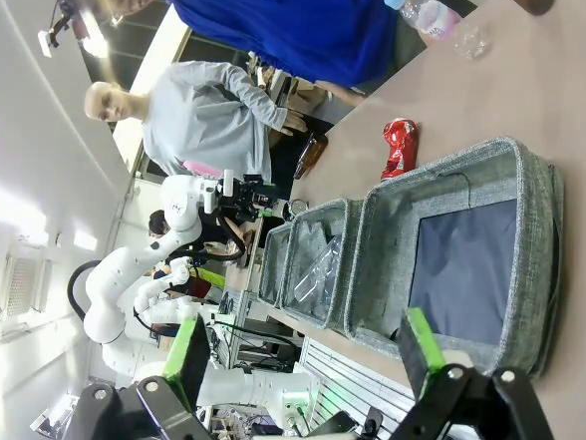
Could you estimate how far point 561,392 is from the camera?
0.760 ft

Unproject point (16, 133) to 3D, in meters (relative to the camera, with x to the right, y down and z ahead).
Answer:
(-2.039, -0.647, 2.029)

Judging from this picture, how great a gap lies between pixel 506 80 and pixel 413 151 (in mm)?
216

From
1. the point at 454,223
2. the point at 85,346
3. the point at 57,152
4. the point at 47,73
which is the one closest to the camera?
the point at 454,223

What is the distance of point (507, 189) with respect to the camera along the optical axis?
1.170 feet

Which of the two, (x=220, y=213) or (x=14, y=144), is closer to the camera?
(x=220, y=213)

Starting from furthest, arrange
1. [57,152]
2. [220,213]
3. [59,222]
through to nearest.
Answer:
[59,222] → [57,152] → [220,213]

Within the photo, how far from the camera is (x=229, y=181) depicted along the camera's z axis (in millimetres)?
983

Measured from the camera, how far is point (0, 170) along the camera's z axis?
1.902 meters

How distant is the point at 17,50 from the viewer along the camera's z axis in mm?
1723

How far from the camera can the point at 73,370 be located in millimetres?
3672

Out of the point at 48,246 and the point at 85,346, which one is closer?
the point at 48,246

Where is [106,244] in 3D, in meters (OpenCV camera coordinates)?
(-2.736, 0.358, 4.760)

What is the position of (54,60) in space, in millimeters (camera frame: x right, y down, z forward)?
(-1978, -1330, 2296)

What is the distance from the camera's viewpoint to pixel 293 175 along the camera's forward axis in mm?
1383

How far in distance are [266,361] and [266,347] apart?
177mm

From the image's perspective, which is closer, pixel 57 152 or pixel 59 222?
pixel 57 152

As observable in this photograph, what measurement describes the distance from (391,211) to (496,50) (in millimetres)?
297

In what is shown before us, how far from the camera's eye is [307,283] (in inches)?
31.07

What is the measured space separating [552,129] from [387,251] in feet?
0.990

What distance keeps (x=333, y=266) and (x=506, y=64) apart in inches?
20.01

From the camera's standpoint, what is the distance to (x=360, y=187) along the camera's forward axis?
773mm

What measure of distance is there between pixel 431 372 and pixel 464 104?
1.587 ft
